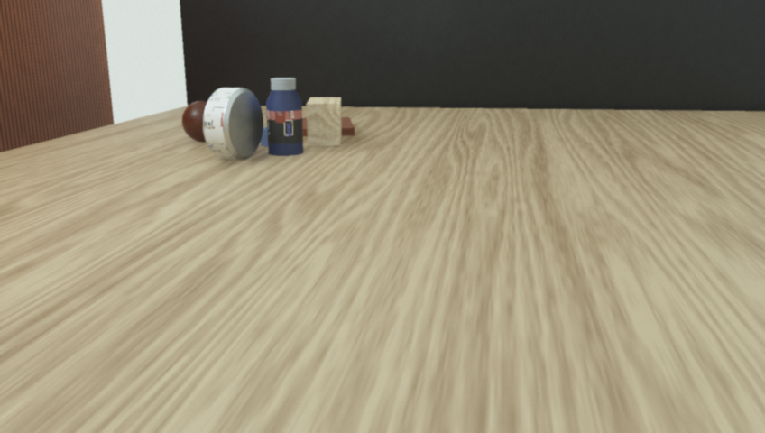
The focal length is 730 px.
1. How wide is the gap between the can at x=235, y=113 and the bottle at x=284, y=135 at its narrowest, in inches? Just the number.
0.2
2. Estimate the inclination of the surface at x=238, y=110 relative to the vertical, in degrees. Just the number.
0
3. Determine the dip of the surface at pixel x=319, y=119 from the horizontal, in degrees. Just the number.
90
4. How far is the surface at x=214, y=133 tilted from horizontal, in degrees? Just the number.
81
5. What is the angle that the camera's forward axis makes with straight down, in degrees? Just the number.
75
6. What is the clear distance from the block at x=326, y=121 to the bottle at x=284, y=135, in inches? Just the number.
1.2
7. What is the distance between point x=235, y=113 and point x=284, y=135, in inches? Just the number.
3.0
